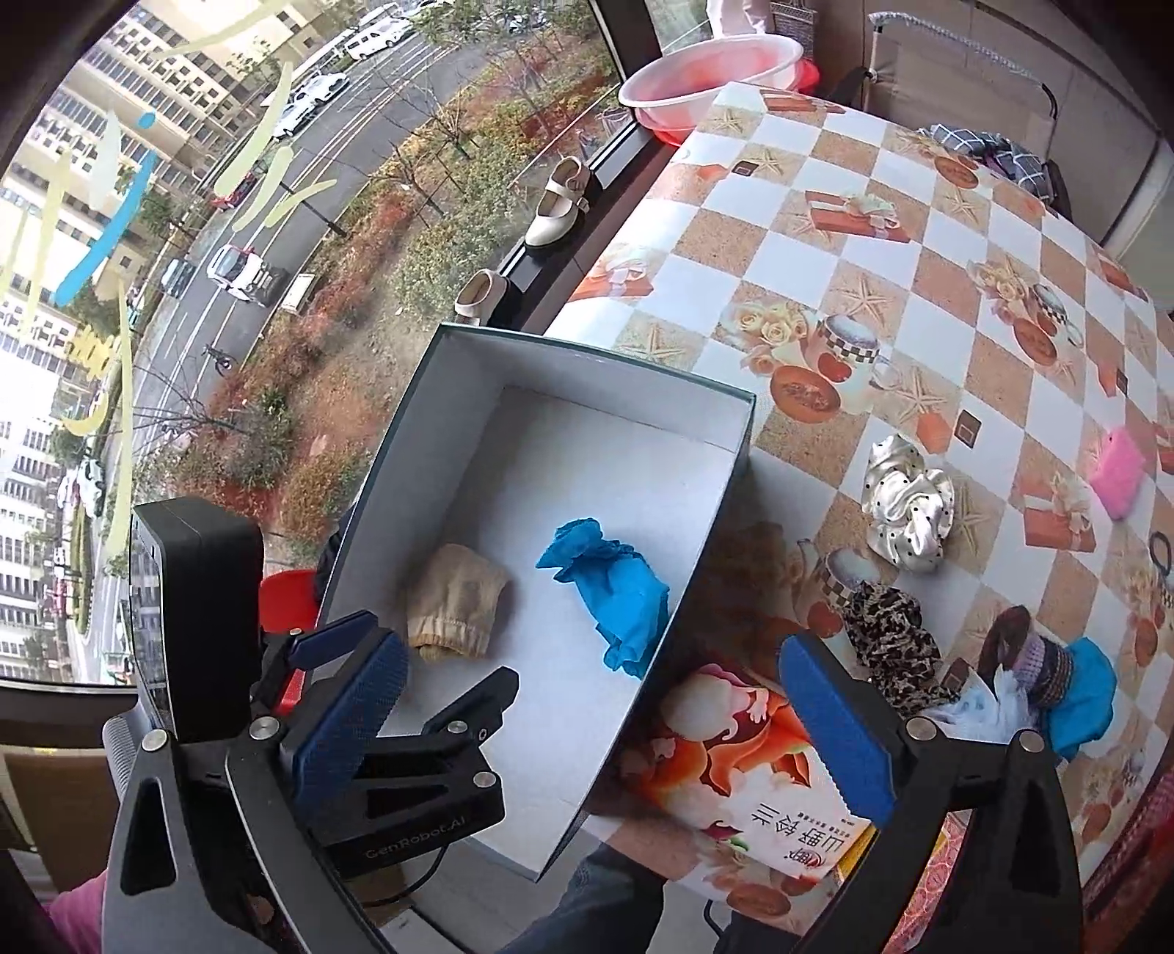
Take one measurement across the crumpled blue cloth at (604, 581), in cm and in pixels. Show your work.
Real size ~ 8.5 cm
Endpoints: (564, 524), (655, 652)
Size in the image = sqrt((655 - 564)**2 + (652 - 524)**2) = 157 px
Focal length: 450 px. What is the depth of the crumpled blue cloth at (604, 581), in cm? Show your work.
Depth = focal length * real size / size in the image = 450 * 8.5 / 157 = 24.4 cm
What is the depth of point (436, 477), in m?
0.326
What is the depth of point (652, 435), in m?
0.315
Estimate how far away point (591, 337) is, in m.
0.350
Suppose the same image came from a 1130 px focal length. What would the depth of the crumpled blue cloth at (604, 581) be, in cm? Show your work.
Depth = focal length * real size / size in the image = 1130 * 8.5 / 157 = 61.2 cm
